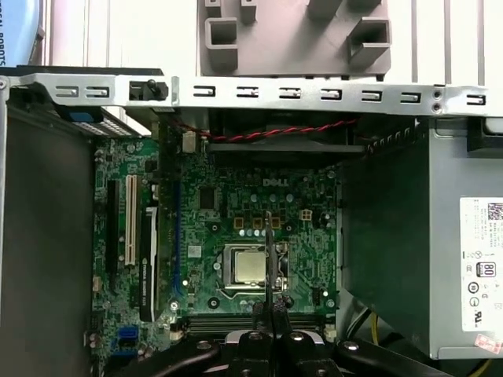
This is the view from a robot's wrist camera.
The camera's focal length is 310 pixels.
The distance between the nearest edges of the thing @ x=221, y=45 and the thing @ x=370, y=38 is 11.5 centimetres.
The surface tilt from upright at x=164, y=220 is 4 degrees.
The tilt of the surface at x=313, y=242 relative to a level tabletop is 1 degree.
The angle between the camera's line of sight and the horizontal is 86 degrees.
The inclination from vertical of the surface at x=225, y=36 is 16 degrees.
